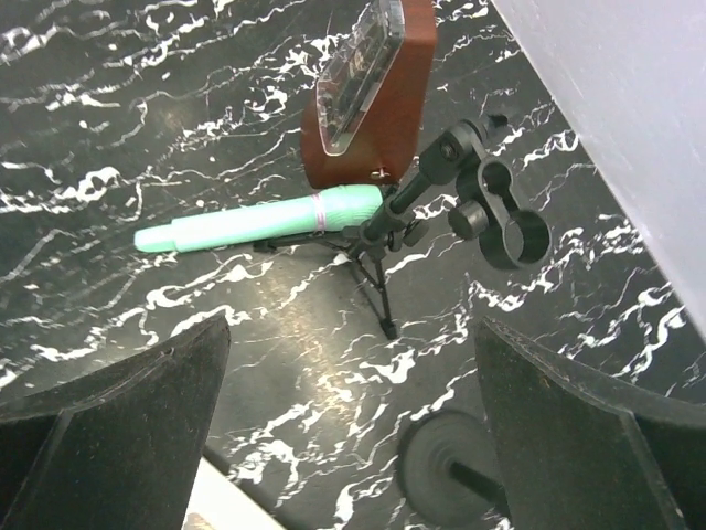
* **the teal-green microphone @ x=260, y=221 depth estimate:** 40.9 centimeters.
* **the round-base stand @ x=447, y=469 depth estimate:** 41.7 centimeters.
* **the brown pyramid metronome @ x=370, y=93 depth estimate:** 33.4 centimeters.
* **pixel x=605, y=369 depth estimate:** 49.4 centimeters.
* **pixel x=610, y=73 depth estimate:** 47.8 centimeters.
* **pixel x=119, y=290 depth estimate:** 40.2 centimeters.
